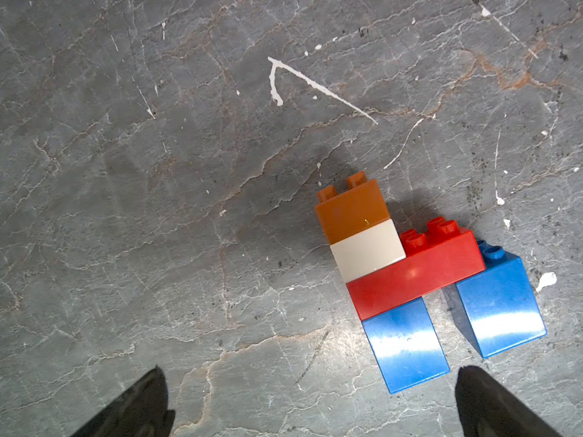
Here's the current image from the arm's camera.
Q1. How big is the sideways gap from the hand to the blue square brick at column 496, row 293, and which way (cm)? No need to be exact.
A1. right 8 centimeters

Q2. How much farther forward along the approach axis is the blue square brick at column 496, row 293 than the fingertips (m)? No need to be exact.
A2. approx. 0.05 meters

